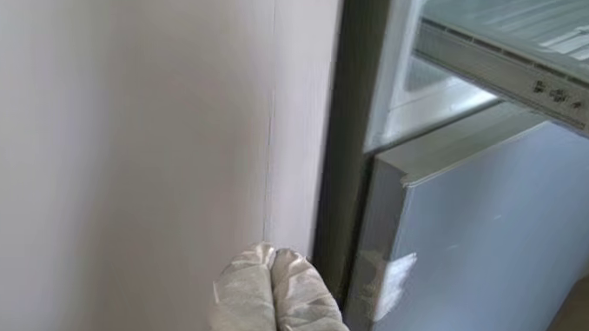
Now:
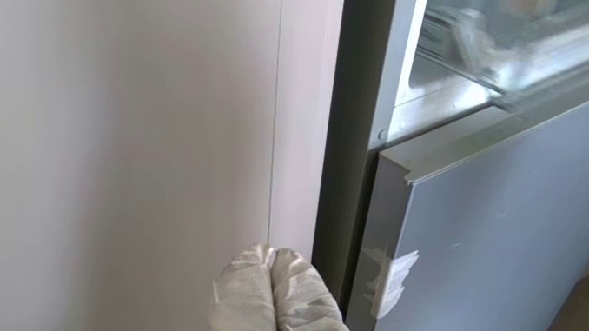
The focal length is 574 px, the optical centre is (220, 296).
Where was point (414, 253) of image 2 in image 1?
[412, 255]
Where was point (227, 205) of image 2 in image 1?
[224, 207]
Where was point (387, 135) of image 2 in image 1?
[382, 138]
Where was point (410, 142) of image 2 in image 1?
[406, 145]
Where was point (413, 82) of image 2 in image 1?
[408, 86]
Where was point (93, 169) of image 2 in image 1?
[90, 172]
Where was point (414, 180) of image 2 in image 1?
[410, 183]
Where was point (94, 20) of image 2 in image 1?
[90, 24]
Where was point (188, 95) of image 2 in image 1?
[184, 99]
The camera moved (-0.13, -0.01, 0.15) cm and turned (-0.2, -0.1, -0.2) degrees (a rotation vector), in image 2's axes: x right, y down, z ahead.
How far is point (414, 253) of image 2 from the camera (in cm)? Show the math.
In image 1: (412, 255)
Lens distortion: small
Corrected for the turn = (412, 255) rotated by (0.2, 0.1, 0.2) degrees = (413, 254)
Disparity in x = 413 - 414 = -1 px, too small to triangulate
Depth ≈ 61.9 cm
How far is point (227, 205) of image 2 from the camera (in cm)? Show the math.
In image 1: (224, 207)
Lens distortion: small
Corrected for the turn = (224, 207) rotated by (0.2, 0.1, 0.2) degrees = (225, 205)
Disparity in x = 225 - 227 = -2 px, too small to triangulate
Depth ≈ 53.4 cm
